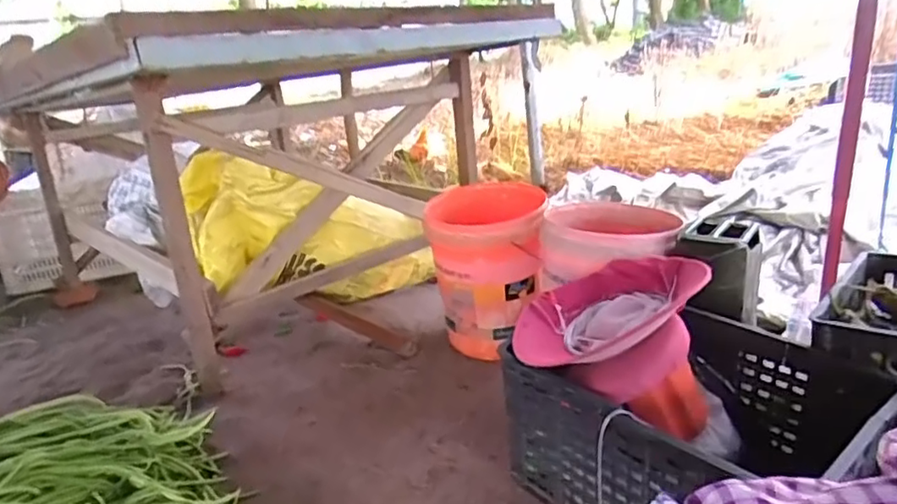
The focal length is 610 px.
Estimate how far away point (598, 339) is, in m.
0.962
